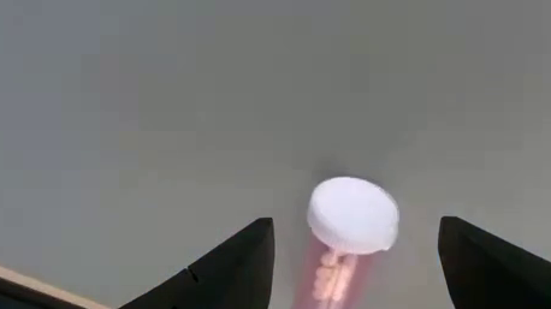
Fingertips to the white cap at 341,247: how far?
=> approximately 8 millimetres
